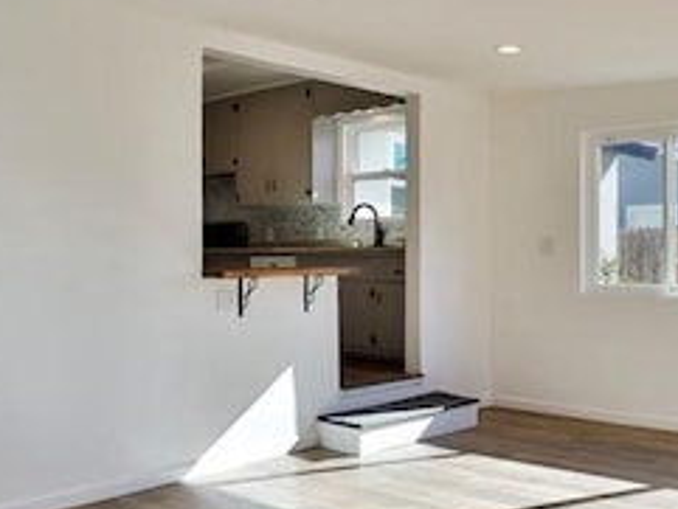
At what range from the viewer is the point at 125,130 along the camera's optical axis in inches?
171

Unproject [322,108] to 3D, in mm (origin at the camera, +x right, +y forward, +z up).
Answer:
(-127, 7511, 1192)

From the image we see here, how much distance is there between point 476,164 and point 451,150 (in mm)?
322

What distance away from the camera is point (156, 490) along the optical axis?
4345 millimetres

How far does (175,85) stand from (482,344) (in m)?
3.08

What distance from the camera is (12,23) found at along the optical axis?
3.91 metres

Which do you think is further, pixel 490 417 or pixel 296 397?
pixel 490 417

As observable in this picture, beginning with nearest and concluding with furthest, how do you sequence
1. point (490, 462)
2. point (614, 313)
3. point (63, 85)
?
point (63, 85), point (490, 462), point (614, 313)

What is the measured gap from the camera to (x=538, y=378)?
6.32 meters

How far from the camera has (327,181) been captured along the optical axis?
757 cm

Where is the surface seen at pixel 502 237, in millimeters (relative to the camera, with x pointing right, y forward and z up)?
(1183, 6520, 118)

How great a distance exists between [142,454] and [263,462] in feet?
2.49

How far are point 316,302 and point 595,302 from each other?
2007mm

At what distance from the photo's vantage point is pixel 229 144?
836 cm

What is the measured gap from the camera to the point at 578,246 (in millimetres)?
6130

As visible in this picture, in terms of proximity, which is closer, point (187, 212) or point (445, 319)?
point (187, 212)

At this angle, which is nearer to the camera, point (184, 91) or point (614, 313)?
point (184, 91)

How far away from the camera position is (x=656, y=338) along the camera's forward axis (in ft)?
18.9

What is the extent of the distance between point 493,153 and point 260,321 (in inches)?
97.0

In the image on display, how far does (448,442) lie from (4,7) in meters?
3.32

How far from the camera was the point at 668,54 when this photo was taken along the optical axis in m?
4.95

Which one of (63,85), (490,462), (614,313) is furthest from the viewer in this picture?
(614,313)

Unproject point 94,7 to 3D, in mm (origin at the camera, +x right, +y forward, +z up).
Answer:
(-1090, 4182, 1106)
